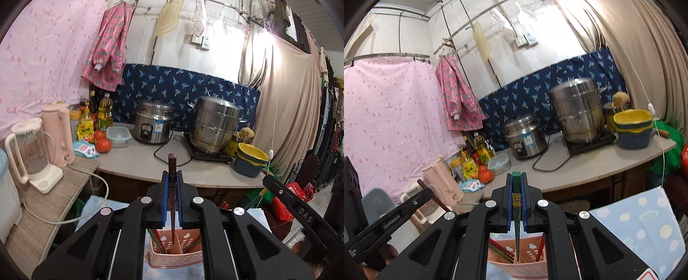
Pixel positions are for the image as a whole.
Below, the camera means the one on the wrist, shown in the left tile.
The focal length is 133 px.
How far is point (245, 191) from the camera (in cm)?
80.0
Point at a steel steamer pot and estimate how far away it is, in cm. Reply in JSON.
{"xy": [215, 125], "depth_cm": 70.4}
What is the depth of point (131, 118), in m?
1.094
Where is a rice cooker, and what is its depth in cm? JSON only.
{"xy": [154, 121], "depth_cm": 76.8}
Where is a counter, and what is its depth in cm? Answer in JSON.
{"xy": [137, 163], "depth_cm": 62.7}
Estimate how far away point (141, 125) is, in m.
0.781
